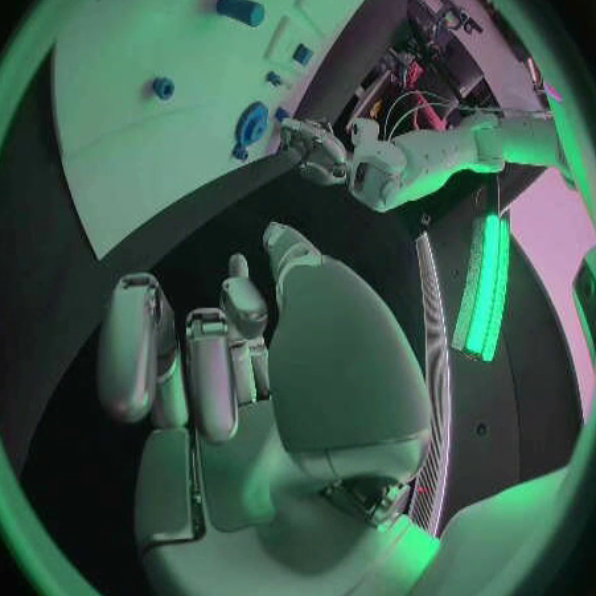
(1) How much distance lies between pixel x=205, y=214 and pixel x=149, y=230, point to point (centimetres)?
Solution: 13.9 centimetres
(2) Determine whether pixel x=184, y=190 is located at a distance greater than 30 centimetres from the camera. (yes/no)
Solution: no
(3) Work out how far pixel x=184, y=190 is from pixel x=317, y=97. (Unit: centimetres)
Solution: 35.3 centimetres
(4) Estimate how far from the lens pixel x=247, y=99 is. (Unit: centimetres)
Solution: 17.5 centimetres
(5) Pixel x=144, y=234 is how far from the camera (centimetres)?
Solution: 18.0 centimetres
(6) Along the viewing direction, how far away is pixel x=205, y=214 (centimetres)?
Solution: 31.1 centimetres
